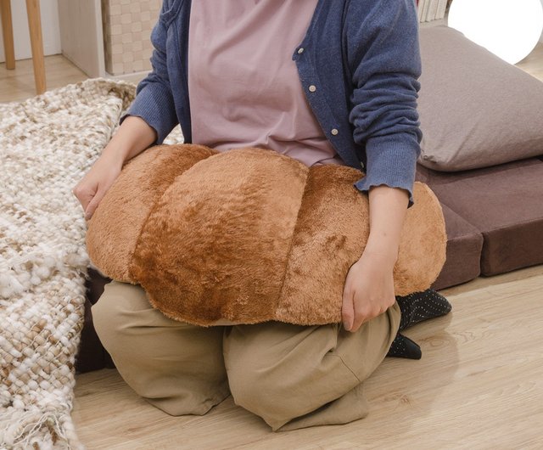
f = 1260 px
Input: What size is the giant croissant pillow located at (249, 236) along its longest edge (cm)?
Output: It measures roughly 55.1 centimetres.
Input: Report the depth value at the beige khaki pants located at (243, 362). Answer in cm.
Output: Looks like 201.1 centimetres.
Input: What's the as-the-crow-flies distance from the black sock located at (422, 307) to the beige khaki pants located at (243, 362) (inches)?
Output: ~16.2 inches
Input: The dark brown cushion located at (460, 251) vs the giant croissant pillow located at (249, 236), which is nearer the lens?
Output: The giant croissant pillow.
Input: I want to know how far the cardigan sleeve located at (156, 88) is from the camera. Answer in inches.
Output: It's roughly 87.0 inches from the lens.
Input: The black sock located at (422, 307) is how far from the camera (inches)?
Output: 89.2 inches.
